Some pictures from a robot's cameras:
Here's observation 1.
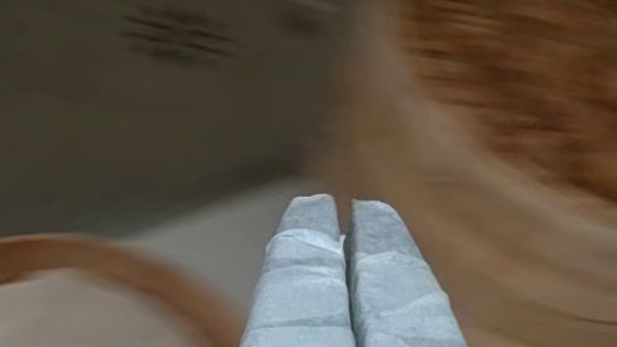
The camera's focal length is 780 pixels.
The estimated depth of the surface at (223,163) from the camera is 625 mm.
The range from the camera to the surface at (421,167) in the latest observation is 379 mm.
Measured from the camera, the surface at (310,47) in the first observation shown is 732 mm away.
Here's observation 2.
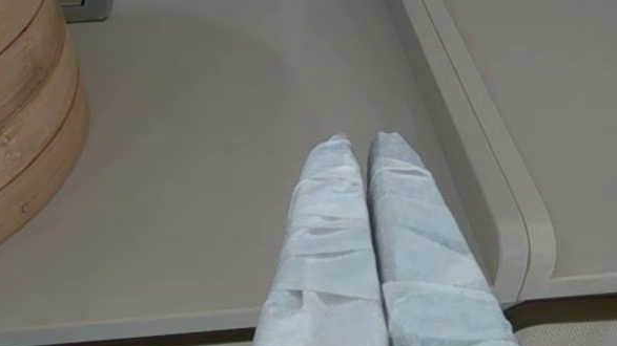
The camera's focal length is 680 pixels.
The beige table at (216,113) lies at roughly 376 mm from the camera.
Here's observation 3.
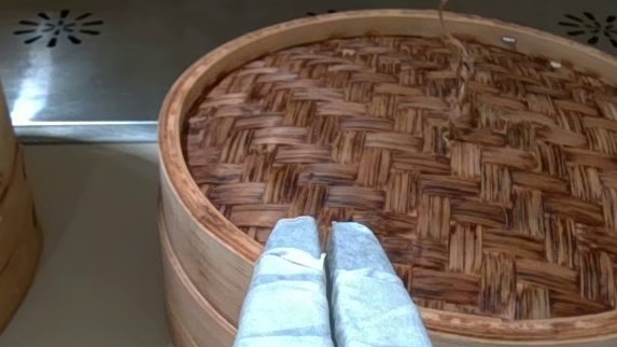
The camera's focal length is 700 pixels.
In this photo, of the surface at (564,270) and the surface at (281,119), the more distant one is the surface at (281,119).
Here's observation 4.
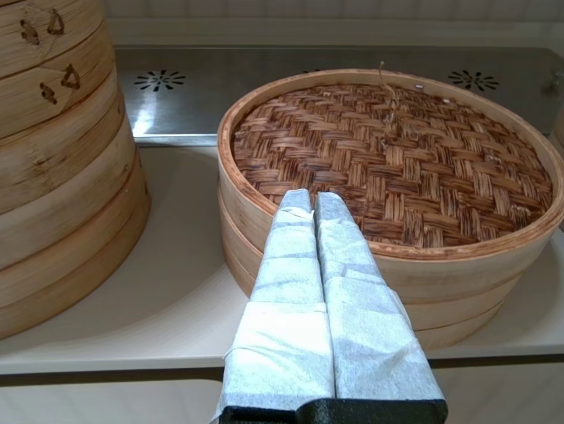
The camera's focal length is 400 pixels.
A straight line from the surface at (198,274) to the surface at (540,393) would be 325 mm long.
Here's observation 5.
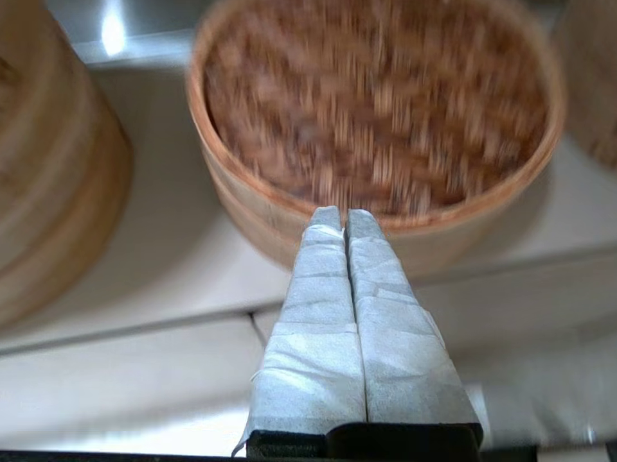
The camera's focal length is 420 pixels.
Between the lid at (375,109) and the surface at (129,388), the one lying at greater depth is the surface at (129,388).
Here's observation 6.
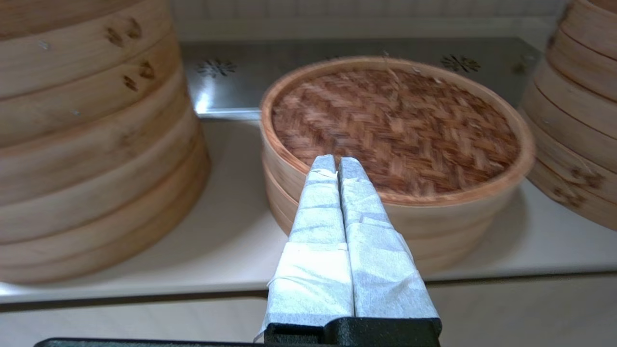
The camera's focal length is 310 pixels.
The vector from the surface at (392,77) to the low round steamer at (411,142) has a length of 135 mm.
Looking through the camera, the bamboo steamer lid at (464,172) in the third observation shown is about 306 mm away.
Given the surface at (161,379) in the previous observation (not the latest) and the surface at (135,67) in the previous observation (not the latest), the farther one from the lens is the surface at (135,67) in the previous observation (not the latest).
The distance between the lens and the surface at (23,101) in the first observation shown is 608 mm.
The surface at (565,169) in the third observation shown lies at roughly 312 mm from the camera.
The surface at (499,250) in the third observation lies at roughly 272 mm from the camera.
